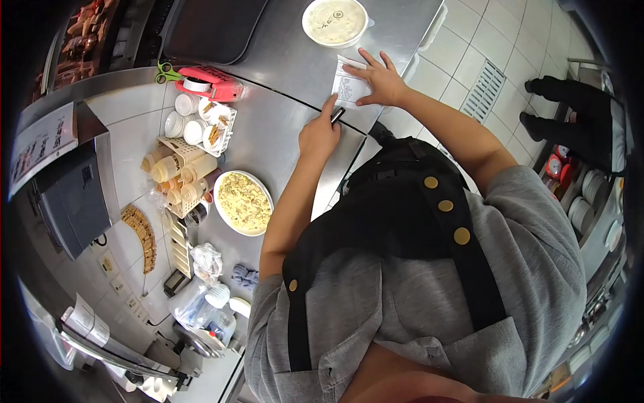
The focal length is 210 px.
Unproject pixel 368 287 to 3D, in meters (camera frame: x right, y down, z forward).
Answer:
(0.039, 0.079, 0.177)

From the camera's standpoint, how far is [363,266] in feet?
0.660

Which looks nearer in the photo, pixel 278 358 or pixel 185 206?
pixel 278 358

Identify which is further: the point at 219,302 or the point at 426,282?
the point at 219,302

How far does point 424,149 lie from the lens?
418 millimetres

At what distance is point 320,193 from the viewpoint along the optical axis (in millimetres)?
531

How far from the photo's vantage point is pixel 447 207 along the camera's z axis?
17.5 centimetres

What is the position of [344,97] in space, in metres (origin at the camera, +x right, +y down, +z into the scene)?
(0.044, -0.250, 0.453)

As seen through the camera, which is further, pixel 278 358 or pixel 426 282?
pixel 278 358

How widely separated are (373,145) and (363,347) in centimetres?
118.4

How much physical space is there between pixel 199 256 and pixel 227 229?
0.925ft

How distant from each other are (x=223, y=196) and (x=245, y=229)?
151mm

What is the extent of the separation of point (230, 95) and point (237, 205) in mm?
337

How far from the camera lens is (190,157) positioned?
50.4 centimetres

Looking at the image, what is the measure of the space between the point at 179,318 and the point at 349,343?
1.145m

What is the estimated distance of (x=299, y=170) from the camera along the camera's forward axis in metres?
0.416

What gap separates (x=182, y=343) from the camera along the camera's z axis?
1181 millimetres

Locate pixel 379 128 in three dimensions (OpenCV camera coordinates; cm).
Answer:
(32.9, -45.1, 118.1)

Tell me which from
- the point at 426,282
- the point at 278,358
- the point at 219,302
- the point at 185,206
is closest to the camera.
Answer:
the point at 426,282

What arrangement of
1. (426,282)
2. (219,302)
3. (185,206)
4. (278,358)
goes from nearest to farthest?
1. (426,282)
2. (278,358)
3. (185,206)
4. (219,302)

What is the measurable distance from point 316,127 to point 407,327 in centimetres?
39.2

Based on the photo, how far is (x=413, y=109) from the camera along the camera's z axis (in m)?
0.342

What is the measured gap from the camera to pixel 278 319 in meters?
0.213
